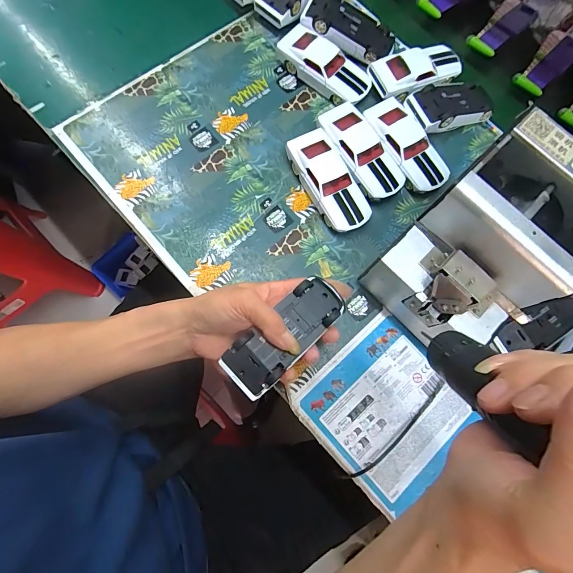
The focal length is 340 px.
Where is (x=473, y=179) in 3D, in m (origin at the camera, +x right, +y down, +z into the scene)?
(0.150, -0.086, 0.273)

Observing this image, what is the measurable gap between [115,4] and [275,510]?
0.75m

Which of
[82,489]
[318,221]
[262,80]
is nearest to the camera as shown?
[82,489]

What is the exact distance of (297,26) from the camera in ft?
1.48

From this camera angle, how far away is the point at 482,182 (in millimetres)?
272

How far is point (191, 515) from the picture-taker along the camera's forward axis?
0.45 metres

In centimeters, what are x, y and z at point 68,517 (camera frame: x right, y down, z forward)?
(-18.8, 20.0, 29.4)

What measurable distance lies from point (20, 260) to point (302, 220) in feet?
2.59

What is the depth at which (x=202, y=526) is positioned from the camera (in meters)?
0.46

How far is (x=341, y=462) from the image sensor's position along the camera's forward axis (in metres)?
0.35

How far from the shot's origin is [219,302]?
303mm

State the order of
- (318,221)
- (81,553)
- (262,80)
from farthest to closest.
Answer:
(262,80) → (318,221) → (81,553)

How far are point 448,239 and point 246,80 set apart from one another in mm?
341

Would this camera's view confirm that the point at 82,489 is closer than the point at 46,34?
Yes

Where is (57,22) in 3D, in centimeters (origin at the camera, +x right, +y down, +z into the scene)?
(-31.7, -36.6, 47.3)

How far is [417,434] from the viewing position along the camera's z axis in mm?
363

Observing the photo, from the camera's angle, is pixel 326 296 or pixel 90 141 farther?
pixel 90 141

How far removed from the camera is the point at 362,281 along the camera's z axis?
397 mm

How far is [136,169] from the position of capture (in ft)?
1.37

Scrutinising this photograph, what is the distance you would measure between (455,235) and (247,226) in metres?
0.23

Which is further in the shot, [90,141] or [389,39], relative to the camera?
[389,39]

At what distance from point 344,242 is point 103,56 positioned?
408 millimetres

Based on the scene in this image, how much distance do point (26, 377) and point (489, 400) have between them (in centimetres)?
37.3
